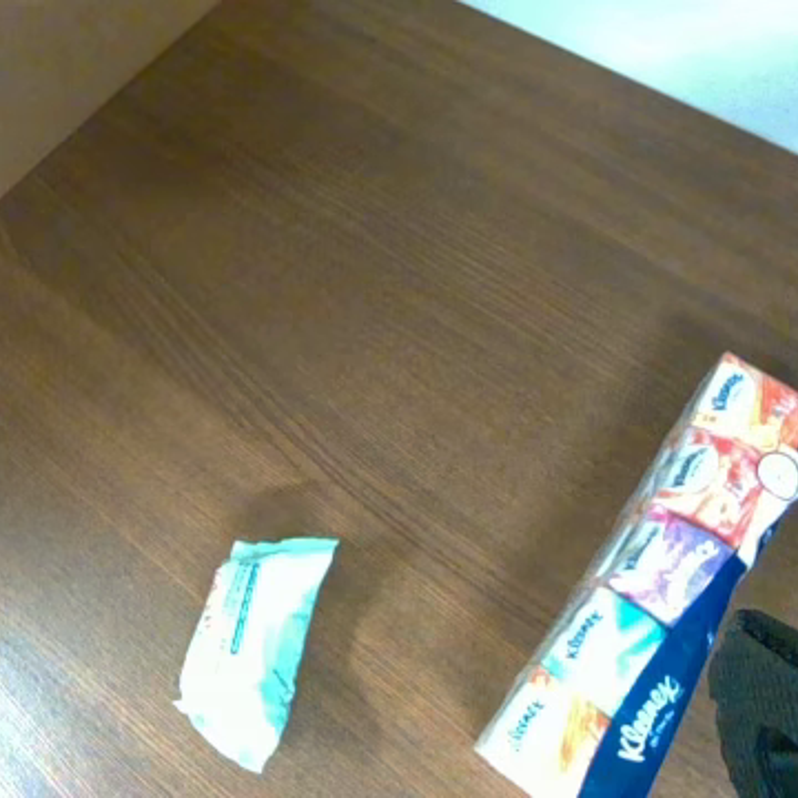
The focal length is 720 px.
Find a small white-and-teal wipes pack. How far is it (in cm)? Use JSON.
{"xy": [253, 628], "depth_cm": 39.1}
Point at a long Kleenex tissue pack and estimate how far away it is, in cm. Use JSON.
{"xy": [577, 734], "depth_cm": 34.7}
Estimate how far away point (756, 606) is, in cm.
41.8
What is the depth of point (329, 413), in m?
0.488
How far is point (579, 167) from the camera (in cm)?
55.6
